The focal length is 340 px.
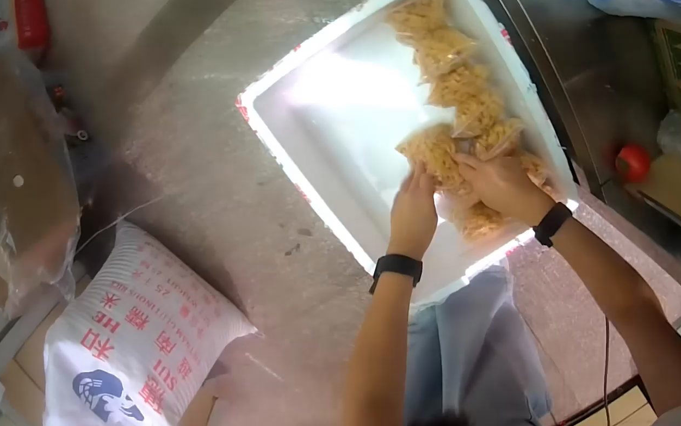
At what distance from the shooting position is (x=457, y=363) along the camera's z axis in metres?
0.423

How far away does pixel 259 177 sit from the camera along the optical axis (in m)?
0.644

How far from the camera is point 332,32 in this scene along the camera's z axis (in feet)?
1.266

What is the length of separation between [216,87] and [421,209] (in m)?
0.442

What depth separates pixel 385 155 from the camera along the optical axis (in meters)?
0.586

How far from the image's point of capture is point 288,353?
34.14 inches

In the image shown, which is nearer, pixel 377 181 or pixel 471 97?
pixel 471 97

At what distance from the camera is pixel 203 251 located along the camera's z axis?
0.736 meters

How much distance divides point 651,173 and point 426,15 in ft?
1.528

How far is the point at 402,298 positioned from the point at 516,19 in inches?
16.48

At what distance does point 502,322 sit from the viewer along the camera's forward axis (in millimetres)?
518

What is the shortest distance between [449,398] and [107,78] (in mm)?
868

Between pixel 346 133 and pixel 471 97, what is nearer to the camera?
pixel 471 97

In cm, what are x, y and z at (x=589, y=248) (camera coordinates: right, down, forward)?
(29.7, 5.0, 32.4)

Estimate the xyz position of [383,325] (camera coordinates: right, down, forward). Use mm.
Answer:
(45, 130, 369)

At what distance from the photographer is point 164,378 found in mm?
496

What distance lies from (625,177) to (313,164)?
55.3 centimetres

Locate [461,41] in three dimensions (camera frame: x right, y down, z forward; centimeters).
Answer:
(16.5, -24.4, 40.9)

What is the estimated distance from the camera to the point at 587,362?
0.826 meters

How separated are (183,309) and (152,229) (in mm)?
241
